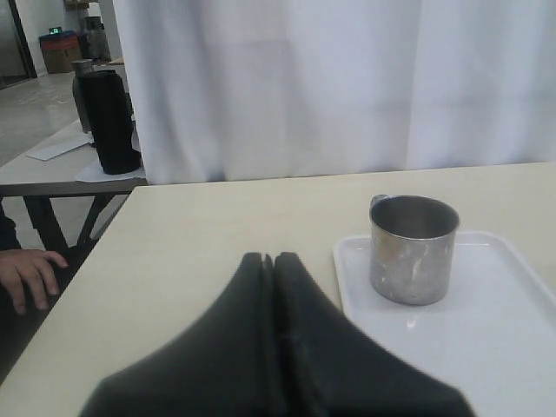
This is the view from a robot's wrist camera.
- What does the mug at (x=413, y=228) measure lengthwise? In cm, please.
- 11.3 cm, roughly.
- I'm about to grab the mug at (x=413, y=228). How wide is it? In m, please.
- Somewhere near 0.076 m.
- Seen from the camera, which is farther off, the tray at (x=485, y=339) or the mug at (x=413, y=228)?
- I'd go with the mug.
